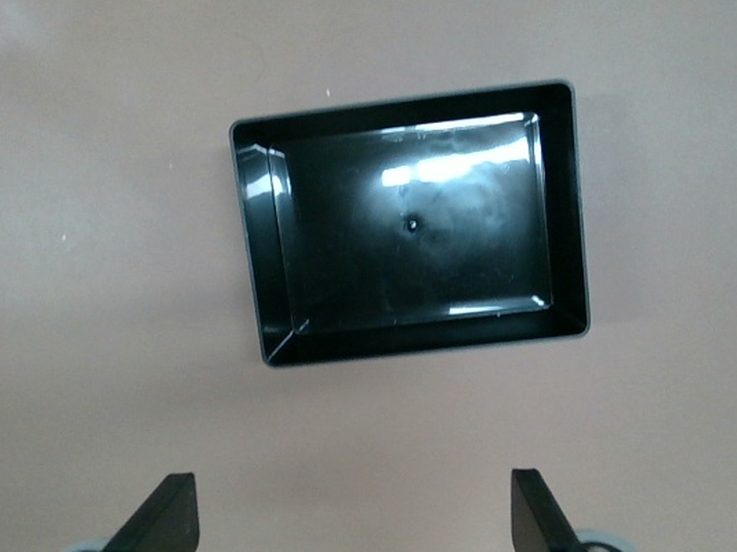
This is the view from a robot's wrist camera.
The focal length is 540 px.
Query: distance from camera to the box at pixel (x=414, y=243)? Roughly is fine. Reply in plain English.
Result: The depth at the box at pixel (x=414, y=243) is 602 millimeters.
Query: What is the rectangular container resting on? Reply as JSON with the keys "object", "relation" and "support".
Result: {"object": "rectangular container", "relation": "on", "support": "plain flat surface"}
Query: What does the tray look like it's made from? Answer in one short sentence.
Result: It looks like it's made of shiny black plastic.
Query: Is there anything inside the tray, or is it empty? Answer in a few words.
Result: It is empty.
